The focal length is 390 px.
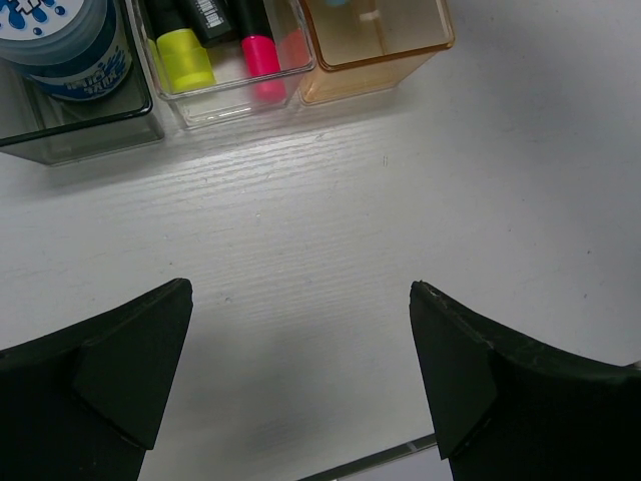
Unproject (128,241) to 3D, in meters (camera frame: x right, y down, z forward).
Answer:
(-0.114, -0.002, 0.243)

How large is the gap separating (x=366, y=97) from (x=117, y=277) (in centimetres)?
20.1

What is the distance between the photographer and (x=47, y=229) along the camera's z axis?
23.3 centimetres

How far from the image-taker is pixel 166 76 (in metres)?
0.233

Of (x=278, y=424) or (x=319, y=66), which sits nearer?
(x=319, y=66)

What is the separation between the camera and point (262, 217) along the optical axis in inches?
10.20

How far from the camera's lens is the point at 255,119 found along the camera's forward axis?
10.10 inches

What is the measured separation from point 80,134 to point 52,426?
0.156 metres

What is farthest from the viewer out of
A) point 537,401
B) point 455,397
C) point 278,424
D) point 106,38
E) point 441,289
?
point 441,289

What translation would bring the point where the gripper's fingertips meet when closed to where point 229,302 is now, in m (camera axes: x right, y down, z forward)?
(-0.049, 0.021, 0.107)

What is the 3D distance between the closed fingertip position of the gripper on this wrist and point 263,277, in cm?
11.4

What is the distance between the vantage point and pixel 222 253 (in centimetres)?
25.5

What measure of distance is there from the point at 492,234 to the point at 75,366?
284mm

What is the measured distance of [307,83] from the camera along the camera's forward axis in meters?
0.230

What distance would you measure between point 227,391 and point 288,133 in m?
0.174

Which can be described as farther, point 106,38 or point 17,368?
point 106,38

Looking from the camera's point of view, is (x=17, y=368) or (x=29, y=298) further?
(x=29, y=298)

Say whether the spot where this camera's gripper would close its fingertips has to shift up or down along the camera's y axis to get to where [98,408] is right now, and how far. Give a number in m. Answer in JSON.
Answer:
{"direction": "down", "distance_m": 0.020}

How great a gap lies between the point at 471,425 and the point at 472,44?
28.5 centimetres

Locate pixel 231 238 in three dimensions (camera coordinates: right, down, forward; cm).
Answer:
(-5.2, -0.3, 25.5)

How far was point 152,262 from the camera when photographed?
246 mm

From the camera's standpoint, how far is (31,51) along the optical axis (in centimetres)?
16.9

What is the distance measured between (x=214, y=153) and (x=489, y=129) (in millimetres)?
200

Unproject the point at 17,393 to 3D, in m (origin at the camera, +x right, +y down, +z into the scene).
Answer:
(-0.049, 0.025, 0.064)

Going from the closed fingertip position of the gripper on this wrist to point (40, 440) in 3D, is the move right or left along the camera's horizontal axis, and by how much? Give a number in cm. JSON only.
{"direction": "left", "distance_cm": 4.4}

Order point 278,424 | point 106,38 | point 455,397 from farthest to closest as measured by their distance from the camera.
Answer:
point 278,424, point 106,38, point 455,397

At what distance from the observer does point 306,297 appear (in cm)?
26.6
